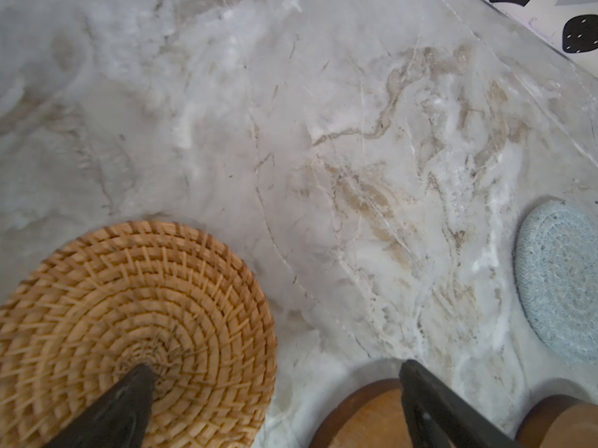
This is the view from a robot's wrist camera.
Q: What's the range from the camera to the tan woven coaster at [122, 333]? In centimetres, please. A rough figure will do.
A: 9 cm
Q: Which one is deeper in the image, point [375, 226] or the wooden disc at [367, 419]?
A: point [375, 226]
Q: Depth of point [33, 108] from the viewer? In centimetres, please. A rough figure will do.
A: 10 cm
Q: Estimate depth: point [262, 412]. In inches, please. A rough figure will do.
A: 4 in
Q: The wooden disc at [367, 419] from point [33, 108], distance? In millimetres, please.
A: 191 mm
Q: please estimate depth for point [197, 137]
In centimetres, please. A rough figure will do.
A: 12 cm
